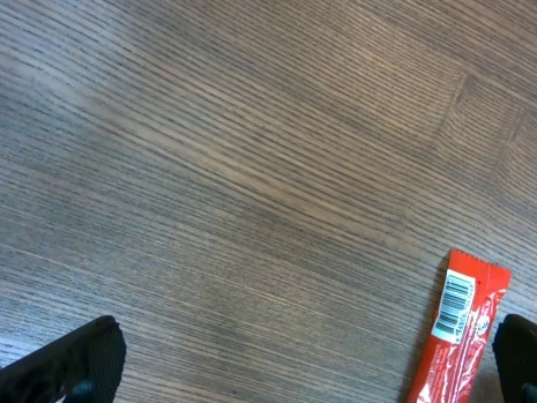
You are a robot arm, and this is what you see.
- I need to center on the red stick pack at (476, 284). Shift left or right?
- I'd say right.
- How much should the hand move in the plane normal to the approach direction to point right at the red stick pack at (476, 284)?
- Go 8 cm to the right and 4 cm down.
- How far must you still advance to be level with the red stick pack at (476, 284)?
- 8 cm from the fingertips.
